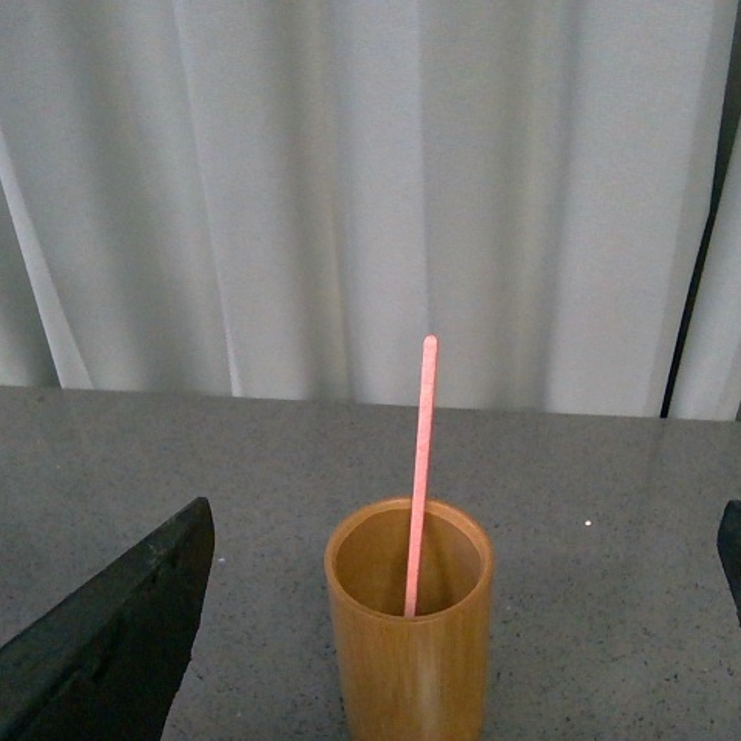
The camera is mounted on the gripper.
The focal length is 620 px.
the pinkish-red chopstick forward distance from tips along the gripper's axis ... 18.9 centimetres
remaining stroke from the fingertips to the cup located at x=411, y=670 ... 9.5 centimetres
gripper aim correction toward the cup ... left: 0.5 centimetres; down: 18.0 centimetres
